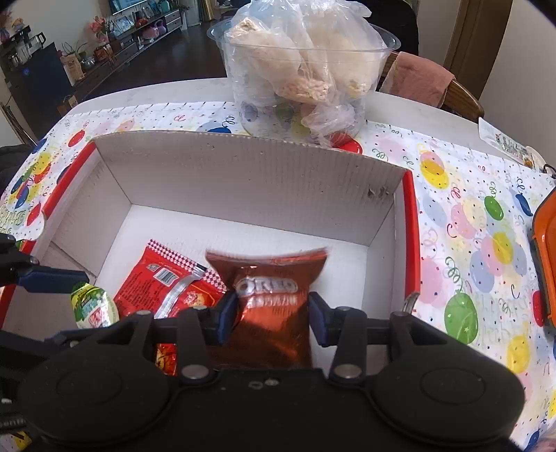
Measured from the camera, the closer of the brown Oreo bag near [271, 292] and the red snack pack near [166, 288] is the brown Oreo bag.
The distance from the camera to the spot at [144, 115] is 39.0 cm.
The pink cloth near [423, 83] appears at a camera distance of 47.3 cm.
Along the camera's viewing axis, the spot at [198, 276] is 21.4 cm out.
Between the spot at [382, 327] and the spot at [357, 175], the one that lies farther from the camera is the spot at [357, 175].
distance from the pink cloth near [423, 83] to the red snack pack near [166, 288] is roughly 67.7 cm
